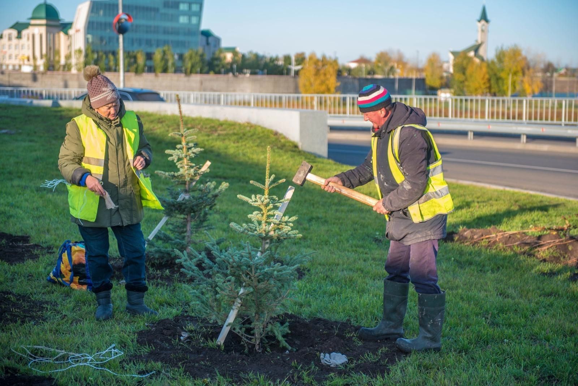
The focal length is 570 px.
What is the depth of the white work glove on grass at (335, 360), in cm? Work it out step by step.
Edges: (320, 360), (347, 359)
Physical size ≈ 19.3 cm
Apparent size = √((347 - 320)² + (360 - 359)²) = 27 px
Depth = focal length × physical size / apparent size = 570 × 19.3 / 27 = 407.4 cm
